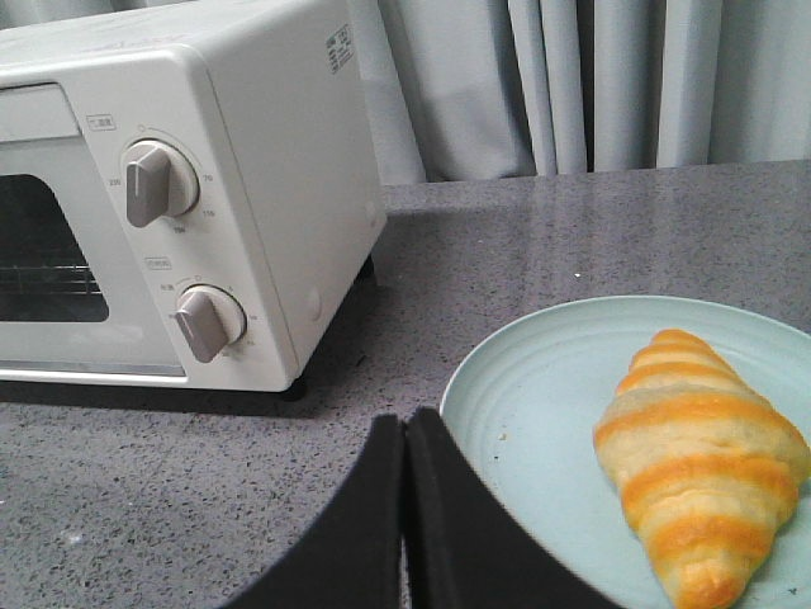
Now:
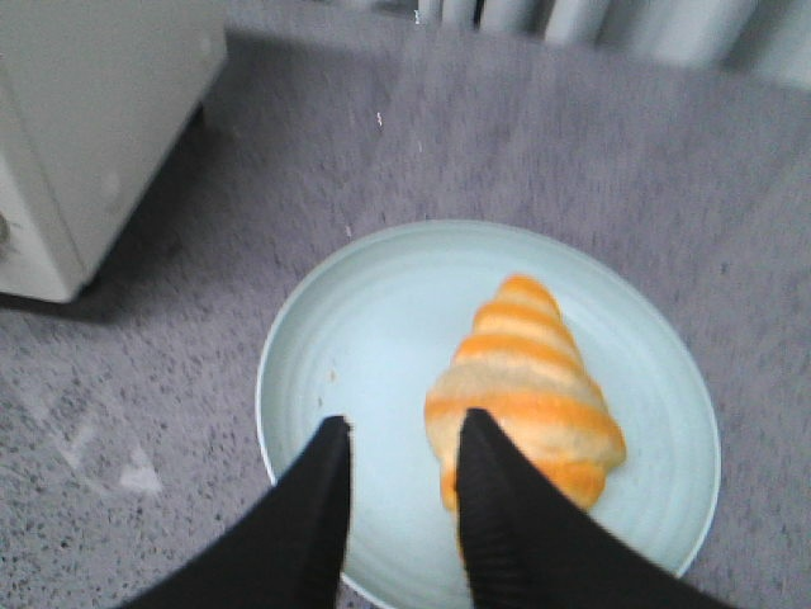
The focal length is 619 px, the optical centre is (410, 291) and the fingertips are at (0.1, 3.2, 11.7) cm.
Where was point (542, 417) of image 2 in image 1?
[704, 413]
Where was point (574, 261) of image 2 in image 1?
[720, 313]
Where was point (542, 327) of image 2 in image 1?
[694, 354]
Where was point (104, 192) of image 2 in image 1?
[309, 302]
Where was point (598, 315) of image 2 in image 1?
[759, 358]
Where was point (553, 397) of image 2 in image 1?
[712, 397]
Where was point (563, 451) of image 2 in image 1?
[735, 443]
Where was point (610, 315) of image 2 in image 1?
[770, 354]
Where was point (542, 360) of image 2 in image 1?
[698, 375]
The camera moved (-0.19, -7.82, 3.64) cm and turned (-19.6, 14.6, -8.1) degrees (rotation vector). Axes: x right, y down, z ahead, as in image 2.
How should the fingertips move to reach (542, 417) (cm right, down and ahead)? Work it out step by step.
Same point in image 1: (704, 413)
Lens distortion: small
Without the rotation = (704, 413) rotated by (19.6, -14.6, 8.1) degrees = (521, 223)
Shift in y = 223 - 417 = -194 px
Pixels from centre = 223 - 291 = -68 px
Depth = (focal length * move down - pixels from centre * move ahead) / shift = (619 * (-7.82) - (-68) * 3.64) / (-194) = (-4840.58 - (-247.52)) / (-194) = -4593.06 / (-194) = 23.7 cm
Right of the camera = (x - centre x) * depth / focal length = (542 - 410) * 23.7 / 619 = 5.1 cm
Down from the camera = (y - centre y) * depth / focal length = (417 - 291) * 23.7 / 619 = 4.8 cm
From the fingertips = (right, down, depth) - fingertips = (5.1, 4.8, 23.7) - (0.1, 3.2, 11.7) = (5.0, 1.6, 12.0) cm
Between the fingers? no
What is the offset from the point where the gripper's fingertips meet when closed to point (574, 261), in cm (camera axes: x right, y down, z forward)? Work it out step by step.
Same point in image 1: (720, 313)
Lens distortion: small
Without the rotation = (720, 313) rotated by (19.6, -14.6, 8.1) degrees = (557, 134)
Shift in y = 134 - 261 = -127 px
Pixels from centre = 134 - 291 = -157 px
Depth = (focal length * move down - pixels from centre * move ahead) / shift = (619 * (-7.82) - (-157) * 3.64) / (-127) = (-4840.58 - (-571.48)) / (-127) = -4269.1 / (-127) = 33.6 cm
Right of the camera = (x - centre x) * depth / focal length = (574 - 410) * 33.6 / 619 = 8.9 cm
Down from the camera = (y - centre y) * depth / focal length = (261 - 291) * 33.6 / 619 = -1.6 cm
From the fingertips = (right, down, depth) - fingertips = (8.9, -1.6, 33.6) - (0.1, 3.2, 11.7) = (8.8, -4.8, 21.9) cm
Between the fingers? no
